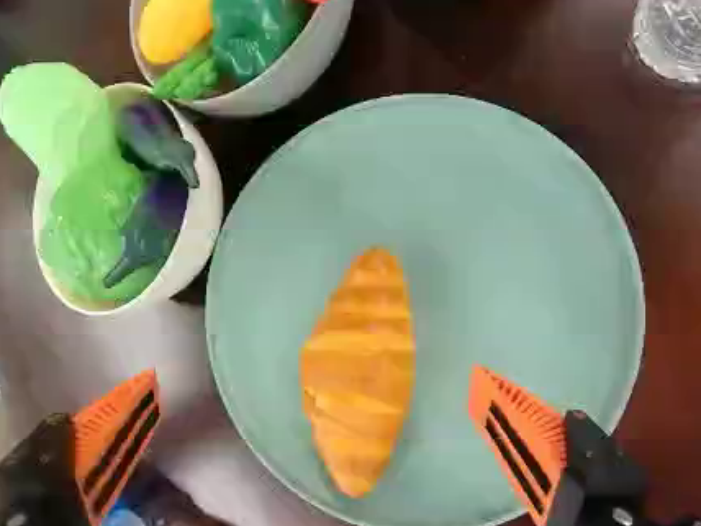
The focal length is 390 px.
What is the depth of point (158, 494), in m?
0.316
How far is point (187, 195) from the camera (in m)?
0.242
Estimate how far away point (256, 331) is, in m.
0.272
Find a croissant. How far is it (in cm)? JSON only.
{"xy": [357, 354], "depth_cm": 20.8}
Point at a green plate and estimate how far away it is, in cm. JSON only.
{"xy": [511, 241], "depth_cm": 21.0}
